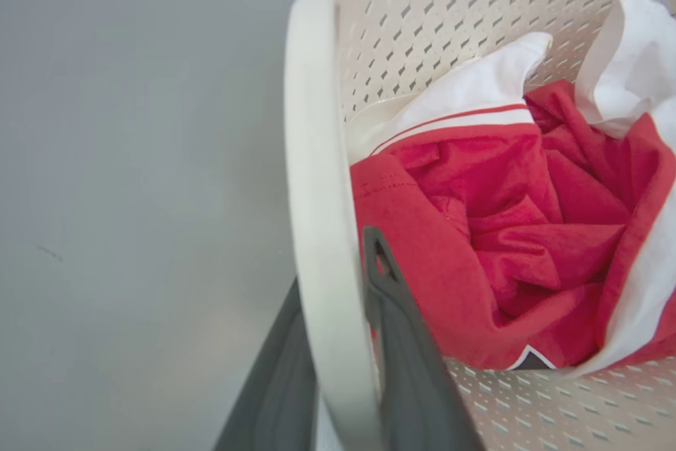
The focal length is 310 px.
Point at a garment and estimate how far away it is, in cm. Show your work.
Position in the image: (553, 202)
Opposite edges: (526, 35), (597, 369)
Apparent size = √((597 - 526)² + (369 - 35)²) = 341 px
True size ≈ 16.9 cm
Depth = focal length · true size / apparent size = 310 · 16.9 / 341 = 15.4 cm
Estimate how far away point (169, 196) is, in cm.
19.2
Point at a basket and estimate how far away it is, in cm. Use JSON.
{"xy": [372, 50], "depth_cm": 14.9}
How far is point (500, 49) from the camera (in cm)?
16.1
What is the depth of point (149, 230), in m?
0.189
